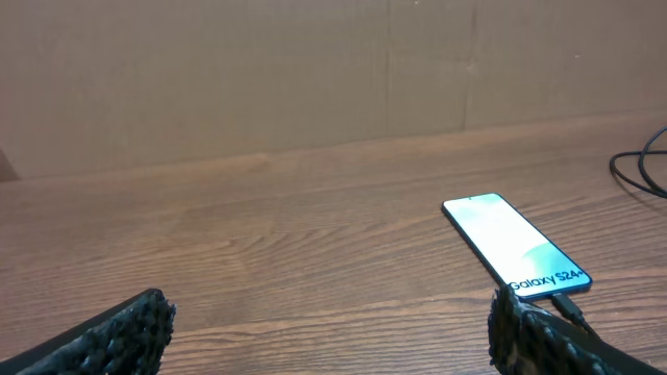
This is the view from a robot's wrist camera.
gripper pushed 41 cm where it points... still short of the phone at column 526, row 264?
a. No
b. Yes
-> a.
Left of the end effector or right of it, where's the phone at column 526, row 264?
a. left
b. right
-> b.
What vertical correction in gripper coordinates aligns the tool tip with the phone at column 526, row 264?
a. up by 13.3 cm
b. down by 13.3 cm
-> b.
